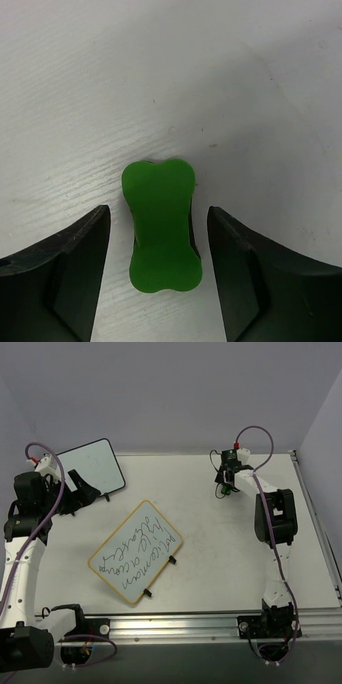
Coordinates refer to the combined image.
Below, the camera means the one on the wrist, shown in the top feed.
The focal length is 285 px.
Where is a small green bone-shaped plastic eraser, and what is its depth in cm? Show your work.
Location: (162, 238)
Edges: (157, 162), (167, 289)
Size in pixels = sqrt((167 - 157)**2 + (289 - 162)**2) = 127 px
Real size ~ 6.8 cm
Depth = focal length * real size / size in pixels = 285 * 6.8 / 127 = 15.3 cm
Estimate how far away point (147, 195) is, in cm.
14.9
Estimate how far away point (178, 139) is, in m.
0.16
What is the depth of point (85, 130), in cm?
16.5
